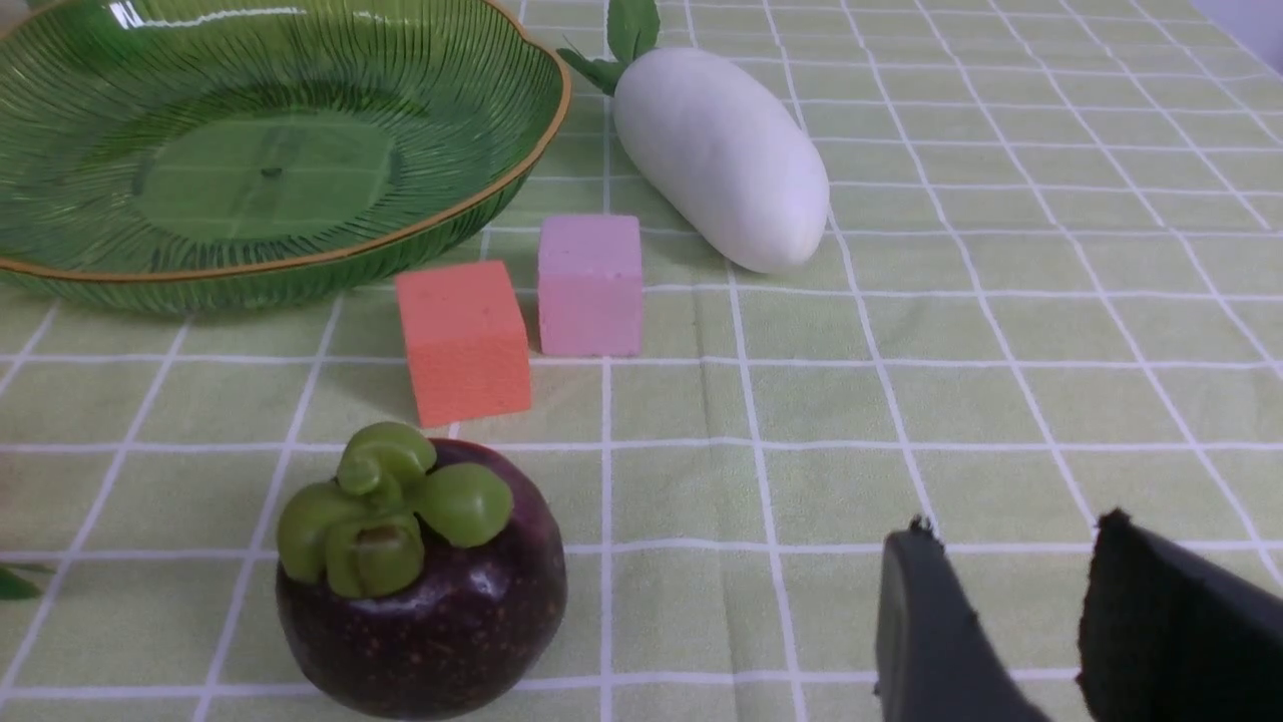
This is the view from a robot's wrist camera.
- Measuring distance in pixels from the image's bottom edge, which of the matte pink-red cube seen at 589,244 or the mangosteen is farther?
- the matte pink-red cube
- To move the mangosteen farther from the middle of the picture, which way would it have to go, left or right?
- left
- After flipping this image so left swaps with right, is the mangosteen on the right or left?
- right
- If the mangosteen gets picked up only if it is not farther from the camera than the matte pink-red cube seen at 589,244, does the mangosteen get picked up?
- yes
